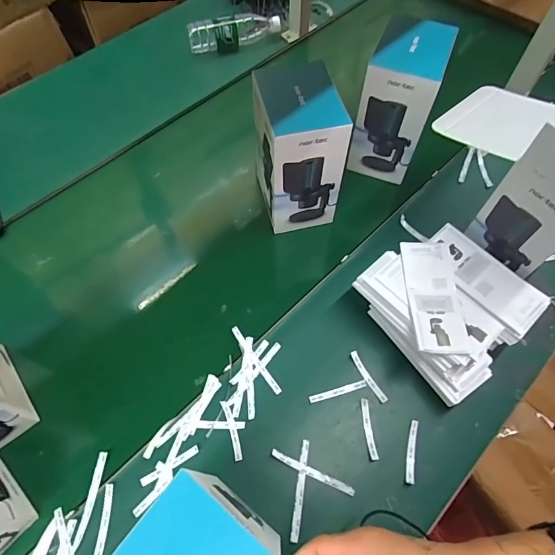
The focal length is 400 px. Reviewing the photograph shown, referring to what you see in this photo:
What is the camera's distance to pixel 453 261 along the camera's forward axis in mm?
625

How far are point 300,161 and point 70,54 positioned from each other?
2.731 ft

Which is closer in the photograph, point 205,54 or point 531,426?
point 531,426

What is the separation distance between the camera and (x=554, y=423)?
769mm

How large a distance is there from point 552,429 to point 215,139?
1.359m

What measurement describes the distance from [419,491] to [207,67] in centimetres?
102.7

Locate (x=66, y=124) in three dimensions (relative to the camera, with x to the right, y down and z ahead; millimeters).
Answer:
(-553, -401, 1056)

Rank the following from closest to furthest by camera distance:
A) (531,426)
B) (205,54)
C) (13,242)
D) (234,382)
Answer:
1. (234,382)
2. (531,426)
3. (205,54)
4. (13,242)

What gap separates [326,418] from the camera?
600mm

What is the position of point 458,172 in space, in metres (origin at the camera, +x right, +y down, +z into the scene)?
(0.367, -0.213, 0.819)

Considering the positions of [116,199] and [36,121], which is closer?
[36,121]

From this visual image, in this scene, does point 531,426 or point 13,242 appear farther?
point 13,242

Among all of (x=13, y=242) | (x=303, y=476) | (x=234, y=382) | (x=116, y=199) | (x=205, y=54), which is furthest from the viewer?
(x=116, y=199)

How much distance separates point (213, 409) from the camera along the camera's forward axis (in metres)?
0.599

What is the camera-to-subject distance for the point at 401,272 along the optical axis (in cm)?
61.7

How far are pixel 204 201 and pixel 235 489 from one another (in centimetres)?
139.5

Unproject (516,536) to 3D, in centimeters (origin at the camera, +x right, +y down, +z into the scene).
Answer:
(17.5, 19.0, 29.5)

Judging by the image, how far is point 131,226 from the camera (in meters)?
1.720

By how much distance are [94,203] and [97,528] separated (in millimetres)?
1308

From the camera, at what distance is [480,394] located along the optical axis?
608mm

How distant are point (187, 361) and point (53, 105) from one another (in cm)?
75.5

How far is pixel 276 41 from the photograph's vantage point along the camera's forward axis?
1019mm

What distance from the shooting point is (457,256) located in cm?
62.9
